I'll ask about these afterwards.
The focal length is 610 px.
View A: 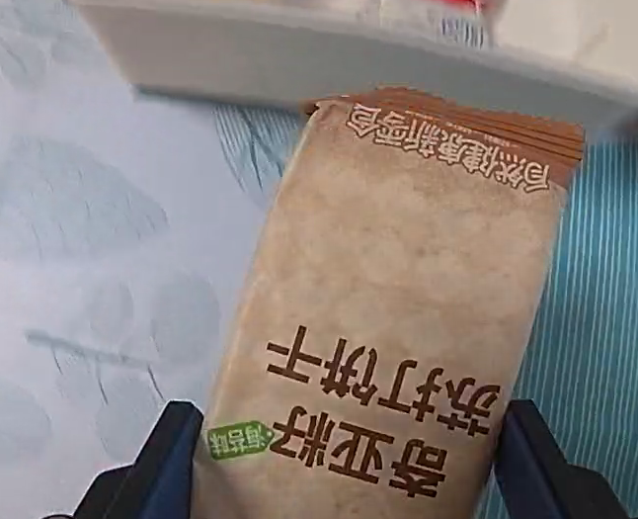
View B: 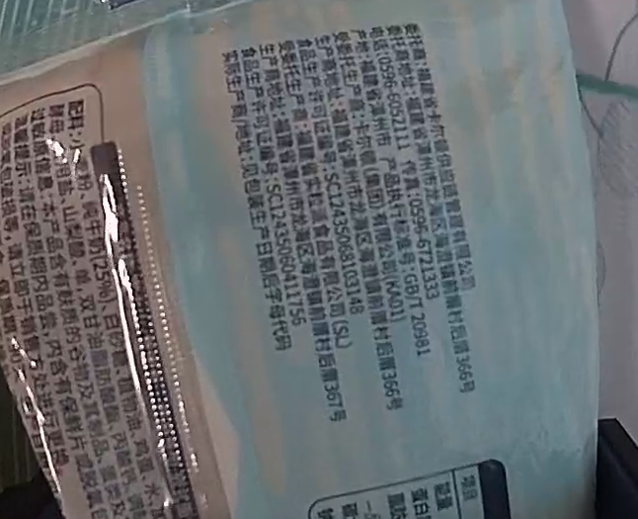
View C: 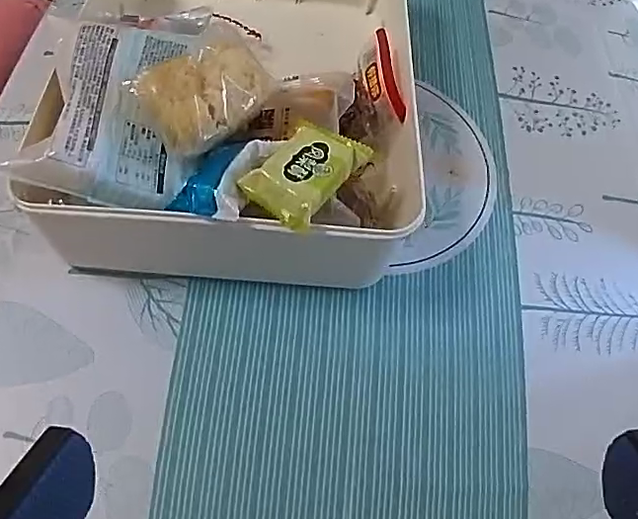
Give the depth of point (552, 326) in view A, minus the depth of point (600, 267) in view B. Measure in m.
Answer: 0.161 m
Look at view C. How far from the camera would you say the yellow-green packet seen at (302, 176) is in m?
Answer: About 0.339 m
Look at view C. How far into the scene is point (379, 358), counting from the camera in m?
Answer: About 0.397 m
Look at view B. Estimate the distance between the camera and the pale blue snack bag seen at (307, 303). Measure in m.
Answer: About 0.082 m
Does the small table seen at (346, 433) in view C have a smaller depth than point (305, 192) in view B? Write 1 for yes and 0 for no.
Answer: 0
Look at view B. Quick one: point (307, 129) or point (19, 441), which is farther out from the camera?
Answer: Point (19, 441)
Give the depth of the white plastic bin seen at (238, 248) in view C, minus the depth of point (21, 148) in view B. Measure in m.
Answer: 0.296 m
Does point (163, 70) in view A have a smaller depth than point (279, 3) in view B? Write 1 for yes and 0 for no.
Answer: 0
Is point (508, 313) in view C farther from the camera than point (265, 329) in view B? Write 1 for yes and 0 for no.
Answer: 1
